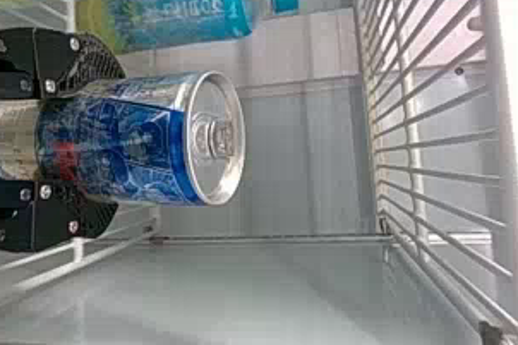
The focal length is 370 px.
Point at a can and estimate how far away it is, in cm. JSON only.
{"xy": [139, 139], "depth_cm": 13.6}
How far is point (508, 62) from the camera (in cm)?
11.2
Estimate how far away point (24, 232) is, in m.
0.130
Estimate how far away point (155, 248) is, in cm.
44.5
